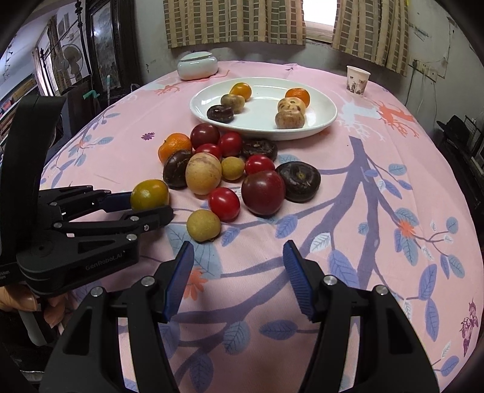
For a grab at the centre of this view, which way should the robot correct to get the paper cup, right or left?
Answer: right
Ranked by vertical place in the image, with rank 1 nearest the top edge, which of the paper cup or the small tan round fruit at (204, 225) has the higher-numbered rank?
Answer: the small tan round fruit
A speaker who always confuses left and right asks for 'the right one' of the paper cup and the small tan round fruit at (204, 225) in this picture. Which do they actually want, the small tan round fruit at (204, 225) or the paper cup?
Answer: the small tan round fruit
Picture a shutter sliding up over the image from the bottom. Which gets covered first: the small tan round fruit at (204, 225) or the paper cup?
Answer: the small tan round fruit
